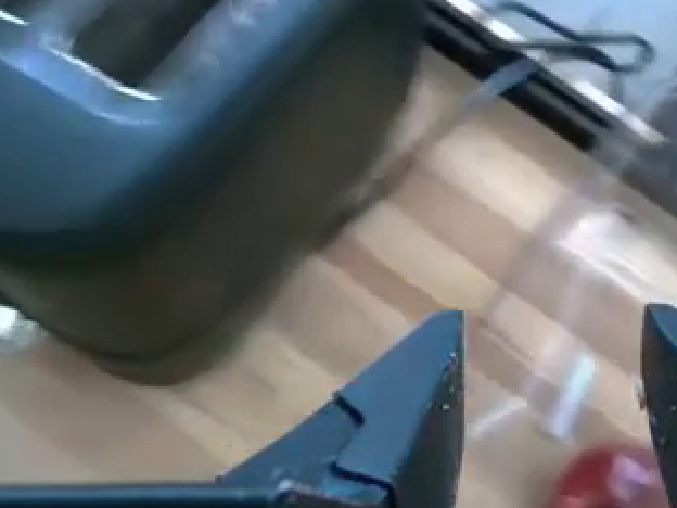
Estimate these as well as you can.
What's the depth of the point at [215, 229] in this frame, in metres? About 0.237m.
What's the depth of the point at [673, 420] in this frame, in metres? About 0.081m.
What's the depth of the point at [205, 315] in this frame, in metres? About 0.286m.
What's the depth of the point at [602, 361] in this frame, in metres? About 0.350m.
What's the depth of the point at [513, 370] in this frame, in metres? About 0.349m.
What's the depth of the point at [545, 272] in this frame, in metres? About 0.363m.
